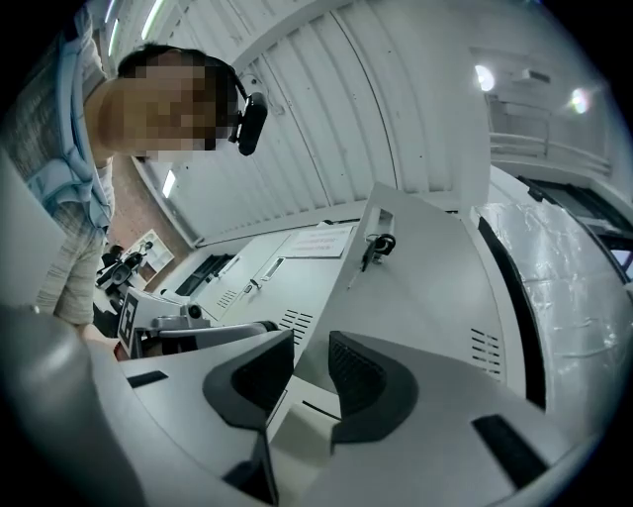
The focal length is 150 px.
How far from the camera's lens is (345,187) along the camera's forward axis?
48.77 inches

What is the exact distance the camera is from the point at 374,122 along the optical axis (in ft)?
2.65

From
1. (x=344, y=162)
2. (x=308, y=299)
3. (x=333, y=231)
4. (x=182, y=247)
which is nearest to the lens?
(x=308, y=299)

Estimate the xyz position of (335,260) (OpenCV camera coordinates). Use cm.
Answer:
(4.8, 1.9, 36.4)

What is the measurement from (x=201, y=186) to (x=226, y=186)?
0.72 m

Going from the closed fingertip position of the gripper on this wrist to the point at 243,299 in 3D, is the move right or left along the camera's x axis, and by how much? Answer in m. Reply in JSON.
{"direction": "left", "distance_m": 0.197}

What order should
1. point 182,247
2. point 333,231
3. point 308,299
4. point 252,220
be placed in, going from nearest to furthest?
point 308,299 < point 333,231 < point 252,220 < point 182,247

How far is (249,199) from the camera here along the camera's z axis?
5.920 feet

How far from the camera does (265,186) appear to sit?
5.182 feet

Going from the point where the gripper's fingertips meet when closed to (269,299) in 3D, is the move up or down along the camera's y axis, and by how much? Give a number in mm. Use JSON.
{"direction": "down", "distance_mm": 61}

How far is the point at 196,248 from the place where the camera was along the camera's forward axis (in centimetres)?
326.4

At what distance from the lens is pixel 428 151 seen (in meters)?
0.77

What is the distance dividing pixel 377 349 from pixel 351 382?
0.094ft

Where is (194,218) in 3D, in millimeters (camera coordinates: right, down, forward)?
(-2756, -792, 2781)

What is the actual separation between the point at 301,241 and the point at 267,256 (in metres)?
0.14

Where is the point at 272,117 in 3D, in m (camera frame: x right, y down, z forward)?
(-0.382, -1.190, 1.009)

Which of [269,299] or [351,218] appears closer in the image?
[269,299]

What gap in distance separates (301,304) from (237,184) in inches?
77.95

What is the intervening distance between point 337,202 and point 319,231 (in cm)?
96.4

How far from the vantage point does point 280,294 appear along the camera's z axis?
35.0 centimetres

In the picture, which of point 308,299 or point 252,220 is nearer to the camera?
point 308,299

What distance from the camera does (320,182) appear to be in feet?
4.26

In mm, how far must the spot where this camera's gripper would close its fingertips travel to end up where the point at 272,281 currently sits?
316

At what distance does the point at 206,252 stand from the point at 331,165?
3.33 metres

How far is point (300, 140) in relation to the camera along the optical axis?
1088 millimetres

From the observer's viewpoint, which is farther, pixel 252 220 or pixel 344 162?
pixel 252 220

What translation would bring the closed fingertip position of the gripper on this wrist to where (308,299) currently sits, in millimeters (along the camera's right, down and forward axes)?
(-10, 46, 203)
